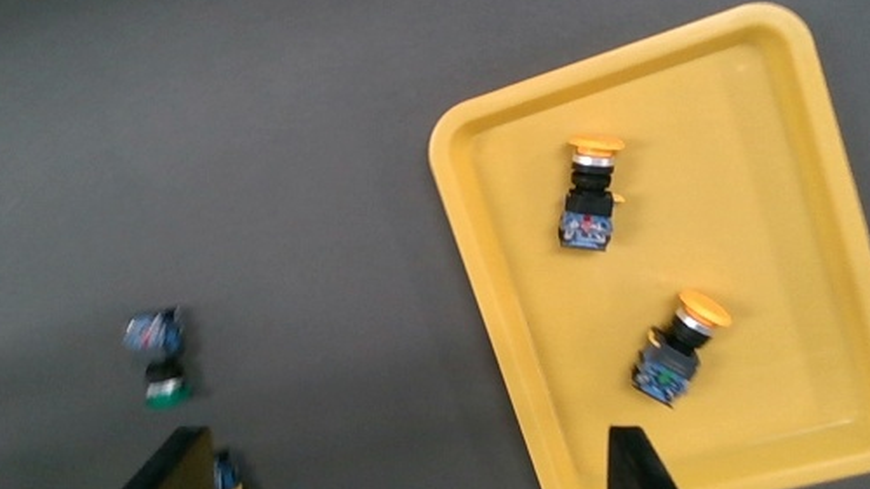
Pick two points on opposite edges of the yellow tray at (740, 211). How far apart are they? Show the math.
Actual span ≈ 26.9 cm
Edges: (492, 343), (864, 219)
Span in the image = √((864 - 492)² + (343 - 219)²) = 392 px
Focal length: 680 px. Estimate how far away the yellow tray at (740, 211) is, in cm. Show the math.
Distance = focal length × actual span / span in the image = 680 × 26.9 / 392 = 46.7 cm
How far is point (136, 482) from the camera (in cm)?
12.4
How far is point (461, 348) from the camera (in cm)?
53.4
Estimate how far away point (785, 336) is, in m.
0.487
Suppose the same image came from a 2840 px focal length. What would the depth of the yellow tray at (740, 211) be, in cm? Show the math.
Distance = focal length × actual span / span in the image = 2840 × 26.9 / 392 = 194.9 cm
